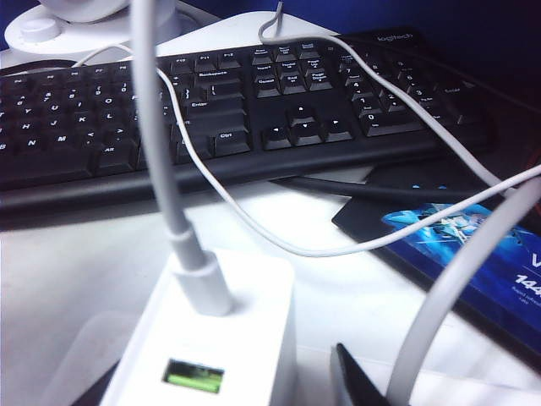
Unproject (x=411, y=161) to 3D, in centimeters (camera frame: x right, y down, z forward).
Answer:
(8.6, -2.5, 24.3)

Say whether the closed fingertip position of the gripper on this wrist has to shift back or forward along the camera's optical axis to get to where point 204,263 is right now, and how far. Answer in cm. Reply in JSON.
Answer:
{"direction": "back", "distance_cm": 2.0}

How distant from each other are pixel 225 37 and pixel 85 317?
1.037 ft

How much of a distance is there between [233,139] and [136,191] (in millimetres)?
66

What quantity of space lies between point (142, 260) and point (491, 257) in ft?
0.604

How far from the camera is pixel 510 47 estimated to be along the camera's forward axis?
29.2 centimetres

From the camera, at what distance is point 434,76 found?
0.892 feet

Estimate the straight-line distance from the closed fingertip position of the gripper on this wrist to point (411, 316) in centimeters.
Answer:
11.7

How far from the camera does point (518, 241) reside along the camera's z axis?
19.7cm

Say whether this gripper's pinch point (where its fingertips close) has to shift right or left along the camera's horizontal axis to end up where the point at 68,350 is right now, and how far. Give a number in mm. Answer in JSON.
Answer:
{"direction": "left", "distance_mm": 90}

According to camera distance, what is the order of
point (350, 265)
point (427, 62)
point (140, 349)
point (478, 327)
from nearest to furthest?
point (140, 349) → point (478, 327) → point (350, 265) → point (427, 62)

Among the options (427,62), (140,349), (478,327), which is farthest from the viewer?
(427,62)

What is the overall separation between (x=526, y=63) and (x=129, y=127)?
29.1 cm

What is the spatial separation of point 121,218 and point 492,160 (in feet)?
0.763

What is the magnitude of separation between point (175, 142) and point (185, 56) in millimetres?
111

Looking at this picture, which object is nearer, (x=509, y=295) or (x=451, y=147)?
(x=509, y=295)

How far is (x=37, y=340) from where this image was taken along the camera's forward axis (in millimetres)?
188

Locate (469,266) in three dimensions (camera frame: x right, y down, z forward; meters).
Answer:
(0.043, 0.014, 0.086)

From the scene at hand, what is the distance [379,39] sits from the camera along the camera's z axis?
1.038 ft

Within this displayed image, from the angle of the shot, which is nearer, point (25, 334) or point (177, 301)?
point (177, 301)

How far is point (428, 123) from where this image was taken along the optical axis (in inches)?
9.37

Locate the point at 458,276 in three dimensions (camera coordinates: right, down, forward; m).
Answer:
(0.040, 0.016, 0.085)

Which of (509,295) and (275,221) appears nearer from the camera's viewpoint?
(509,295)

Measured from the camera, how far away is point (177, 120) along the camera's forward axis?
0.834 feet

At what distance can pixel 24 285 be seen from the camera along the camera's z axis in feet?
0.691

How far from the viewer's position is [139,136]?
247 millimetres

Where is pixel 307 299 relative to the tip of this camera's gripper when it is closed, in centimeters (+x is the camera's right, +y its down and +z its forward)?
(2.5, 1.2, 9.9)
